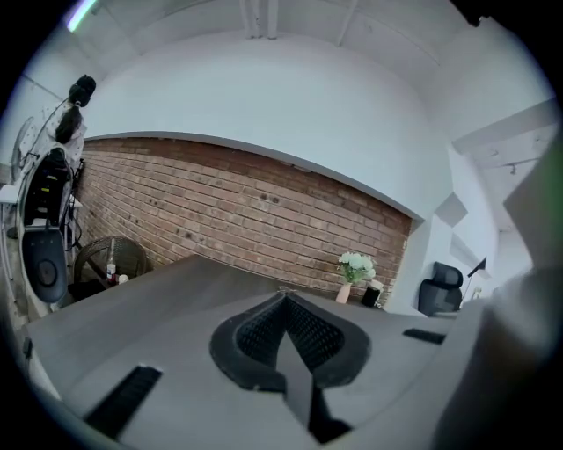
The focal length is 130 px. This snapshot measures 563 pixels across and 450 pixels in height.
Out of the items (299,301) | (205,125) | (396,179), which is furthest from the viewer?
(396,179)

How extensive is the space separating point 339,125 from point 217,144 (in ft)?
2.396

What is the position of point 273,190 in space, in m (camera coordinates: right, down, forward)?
(-0.054, -0.204, 0.753)

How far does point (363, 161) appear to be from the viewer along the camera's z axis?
0.641 meters

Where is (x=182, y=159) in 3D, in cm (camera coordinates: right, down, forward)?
(-67.0, -44.3, 71.3)

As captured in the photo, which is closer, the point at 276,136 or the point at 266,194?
the point at 276,136

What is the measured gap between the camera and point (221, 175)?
733mm

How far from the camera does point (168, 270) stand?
43.8cm

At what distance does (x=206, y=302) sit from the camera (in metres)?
0.367

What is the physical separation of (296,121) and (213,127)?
1.529 feet

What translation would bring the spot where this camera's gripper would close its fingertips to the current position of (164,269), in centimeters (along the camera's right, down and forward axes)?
(-49.8, 12.9, 31.7)

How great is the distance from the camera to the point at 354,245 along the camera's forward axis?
0.787m

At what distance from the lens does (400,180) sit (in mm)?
659

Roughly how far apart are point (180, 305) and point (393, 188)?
114.2 centimetres

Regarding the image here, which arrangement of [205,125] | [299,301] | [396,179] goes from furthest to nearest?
[396,179]
[205,125]
[299,301]

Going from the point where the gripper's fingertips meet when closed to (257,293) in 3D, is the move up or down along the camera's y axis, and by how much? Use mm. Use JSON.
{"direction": "down", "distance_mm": 245}

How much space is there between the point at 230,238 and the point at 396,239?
115.4cm

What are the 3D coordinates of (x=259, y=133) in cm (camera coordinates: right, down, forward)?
(-11.8, -48.4, 60.9)

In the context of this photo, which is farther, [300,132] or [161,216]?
[161,216]

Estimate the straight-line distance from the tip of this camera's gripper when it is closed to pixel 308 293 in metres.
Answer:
0.667

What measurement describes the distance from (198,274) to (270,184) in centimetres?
60.1

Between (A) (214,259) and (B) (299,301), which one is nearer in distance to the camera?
(B) (299,301)

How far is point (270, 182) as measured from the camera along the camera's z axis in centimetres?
75.1

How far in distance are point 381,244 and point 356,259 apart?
41.7 cm

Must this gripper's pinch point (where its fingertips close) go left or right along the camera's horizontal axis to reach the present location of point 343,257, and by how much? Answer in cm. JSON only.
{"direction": "right", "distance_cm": 29.4}

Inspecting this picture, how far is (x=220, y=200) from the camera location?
28.89 inches

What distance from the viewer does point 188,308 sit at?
0.307 metres
